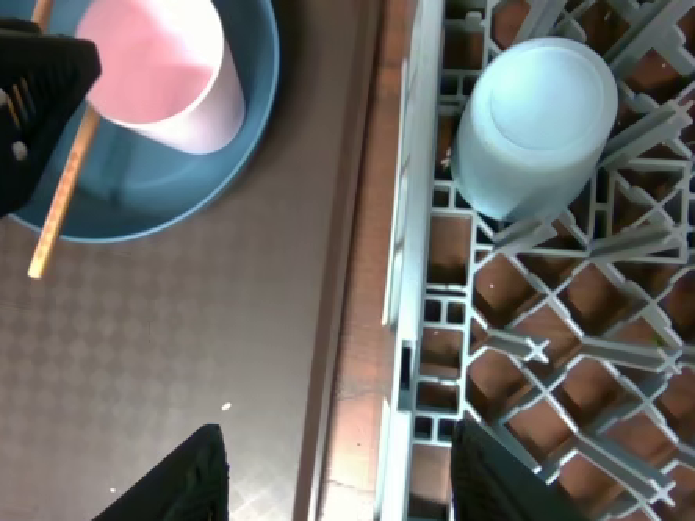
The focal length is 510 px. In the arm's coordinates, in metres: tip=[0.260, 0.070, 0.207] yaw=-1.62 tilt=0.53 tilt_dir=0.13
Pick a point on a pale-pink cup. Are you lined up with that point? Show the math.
Pale-pink cup: pixel (166, 91)
Spot straight below the gripper: (365, 368)
Offset right in the picture: about -0.097 m
Offset up in the picture: about 0.143 m
Picture right, in the arm's axes = (cos(yaw), sin(yaw)) = (cos(-1.62), sin(-1.62)) = (-0.049, -0.999)
Picture up, in the arm's axes = (-sin(yaw), cos(yaw)) = (0.999, -0.049)
Move = offset right * picture right + offset up * picture up = -0.097 * (-0.049, -0.999) + 0.143 * (0.999, -0.049) = (0.148, 0.090) m
New position = tip + move = (0.260, 0.070) + (0.148, 0.090) = (0.408, 0.160) m
Length of the move = sqrt(0.148^2 + 0.090^2) = 0.173 m
Lined up (within 0.02 m)? 0.173 >= 0.02, so no
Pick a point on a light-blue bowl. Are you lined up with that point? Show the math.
Light-blue bowl: pixel (149, 185)
Spot straight below the gripper: (365, 368)
Offset right in the picture: about -0.138 m
Offset up in the picture: about 0.114 m
Picture right, in the arm's axes = (cos(yaw), sin(yaw)) = (cos(-1.62), sin(-1.62)) = (-0.049, -0.999)
Picture up, in the arm's axes = (-sin(yaw), cos(yaw)) = (0.999, -0.049)
Move = offset right * picture right + offset up * picture up = -0.138 * (-0.049, -0.999) + 0.114 * (0.999, -0.049) = (0.121, 0.132) m
New position = tip + move = (0.260, 0.070) + (0.121, 0.132) = (0.381, 0.202) m
Length of the move = sqrt(0.121^2 + 0.132^2) = 0.179 m
Lined up (within 0.02 m)? 0.179 >= 0.02, so no
